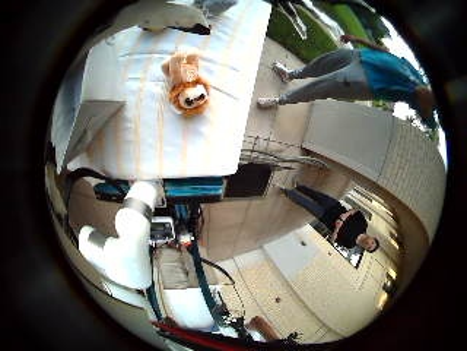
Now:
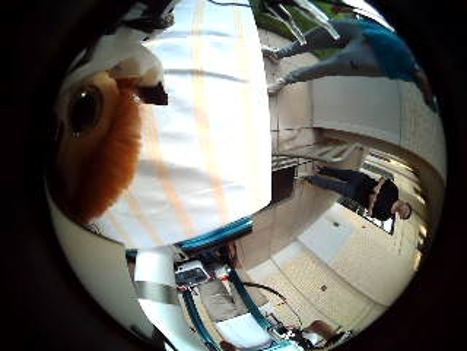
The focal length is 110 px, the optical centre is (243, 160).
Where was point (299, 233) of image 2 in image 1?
[266, 242]
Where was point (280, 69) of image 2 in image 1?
[288, 88]
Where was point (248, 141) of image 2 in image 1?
[231, 129]
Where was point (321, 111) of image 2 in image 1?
[314, 136]
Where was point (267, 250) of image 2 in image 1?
[231, 249]
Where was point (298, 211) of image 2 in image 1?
[269, 219]
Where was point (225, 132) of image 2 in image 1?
[221, 121]
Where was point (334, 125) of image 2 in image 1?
[321, 150]
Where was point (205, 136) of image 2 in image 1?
[211, 120]
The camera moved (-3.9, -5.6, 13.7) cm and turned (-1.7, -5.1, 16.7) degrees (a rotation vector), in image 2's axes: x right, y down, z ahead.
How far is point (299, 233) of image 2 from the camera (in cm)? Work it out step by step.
In image 1: (266, 242)
Lens distortion: too large to triangulate
Depth ≈ 224.7 cm
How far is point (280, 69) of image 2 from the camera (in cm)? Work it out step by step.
In image 1: (288, 88)
Lens distortion: too large to triangulate
Depth ≈ 90.1 cm
